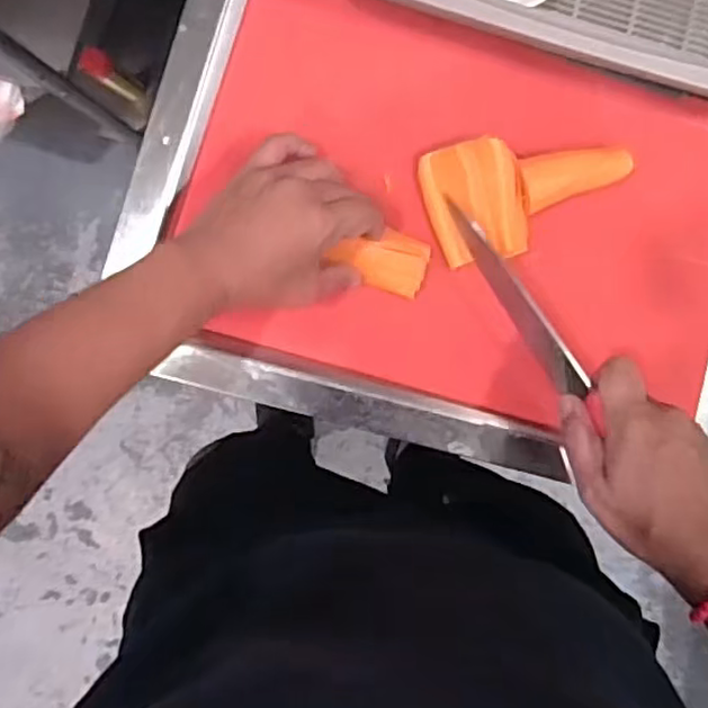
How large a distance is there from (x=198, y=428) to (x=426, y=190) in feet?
2.986

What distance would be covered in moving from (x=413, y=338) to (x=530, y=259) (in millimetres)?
103

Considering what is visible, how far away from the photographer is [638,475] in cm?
40.7

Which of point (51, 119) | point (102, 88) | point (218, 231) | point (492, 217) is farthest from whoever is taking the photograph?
point (51, 119)

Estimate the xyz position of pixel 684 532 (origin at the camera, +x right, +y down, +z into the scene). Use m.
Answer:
(0.179, 0.093, 0.395)

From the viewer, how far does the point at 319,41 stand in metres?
0.490

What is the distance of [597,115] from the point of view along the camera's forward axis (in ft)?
1.580

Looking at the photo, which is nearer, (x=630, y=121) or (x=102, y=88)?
(x=630, y=121)

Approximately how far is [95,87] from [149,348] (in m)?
0.770

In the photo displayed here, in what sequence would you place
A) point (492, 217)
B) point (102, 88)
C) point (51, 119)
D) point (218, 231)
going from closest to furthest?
point (218, 231) → point (492, 217) → point (102, 88) → point (51, 119)

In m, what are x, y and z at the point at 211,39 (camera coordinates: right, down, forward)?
(-0.102, -0.225, 0.484)

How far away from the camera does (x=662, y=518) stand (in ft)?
1.313

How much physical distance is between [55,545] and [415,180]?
1100 mm

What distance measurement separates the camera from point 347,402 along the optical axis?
1.690ft

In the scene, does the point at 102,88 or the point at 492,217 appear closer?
the point at 492,217

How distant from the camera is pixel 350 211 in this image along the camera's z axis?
0.426m

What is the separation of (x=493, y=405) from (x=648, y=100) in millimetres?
247

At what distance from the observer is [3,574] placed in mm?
1360

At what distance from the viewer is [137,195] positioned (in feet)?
1.634

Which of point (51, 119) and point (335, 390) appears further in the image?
point (51, 119)

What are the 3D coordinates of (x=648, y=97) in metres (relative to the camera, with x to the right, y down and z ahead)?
(0.215, -0.186, 0.480)

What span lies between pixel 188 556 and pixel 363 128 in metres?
0.343

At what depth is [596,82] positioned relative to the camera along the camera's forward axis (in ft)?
1.590
